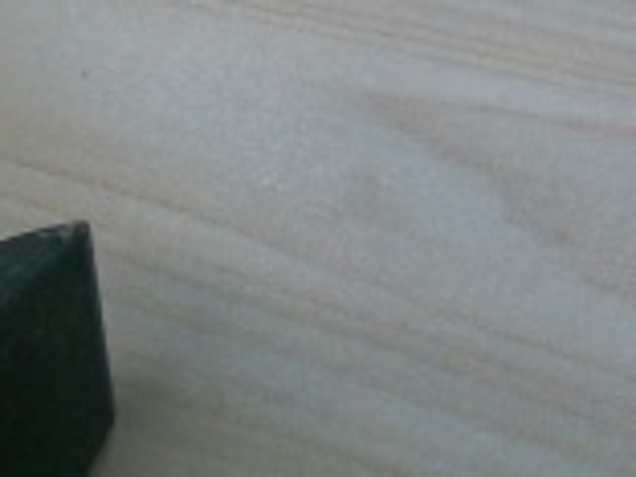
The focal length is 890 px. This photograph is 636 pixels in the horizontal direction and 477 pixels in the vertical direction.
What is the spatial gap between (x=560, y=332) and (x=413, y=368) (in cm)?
1.7

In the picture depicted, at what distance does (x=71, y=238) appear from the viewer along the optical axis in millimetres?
81

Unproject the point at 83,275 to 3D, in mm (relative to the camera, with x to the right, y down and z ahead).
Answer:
(-20, 3, 83)

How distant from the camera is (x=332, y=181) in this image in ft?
0.362

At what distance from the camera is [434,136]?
11.1 centimetres

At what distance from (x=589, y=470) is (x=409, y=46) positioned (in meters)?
0.059

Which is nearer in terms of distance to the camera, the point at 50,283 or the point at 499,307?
the point at 50,283

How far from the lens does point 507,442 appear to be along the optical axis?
94 millimetres

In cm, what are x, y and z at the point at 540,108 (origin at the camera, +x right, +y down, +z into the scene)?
(2.9, -1.7, 11.0)

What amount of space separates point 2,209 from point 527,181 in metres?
0.065

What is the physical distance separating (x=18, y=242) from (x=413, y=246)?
0.144ft

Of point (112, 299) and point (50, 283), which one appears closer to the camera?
point (50, 283)

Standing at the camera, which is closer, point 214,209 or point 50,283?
point 50,283

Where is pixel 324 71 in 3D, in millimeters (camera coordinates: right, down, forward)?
(1, -22, 117)

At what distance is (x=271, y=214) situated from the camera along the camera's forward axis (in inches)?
4.31

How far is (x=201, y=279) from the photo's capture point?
4.23 inches

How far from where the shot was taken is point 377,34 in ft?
0.389

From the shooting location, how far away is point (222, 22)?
123mm

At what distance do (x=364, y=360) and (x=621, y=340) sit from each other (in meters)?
0.029

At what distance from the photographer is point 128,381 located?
103mm
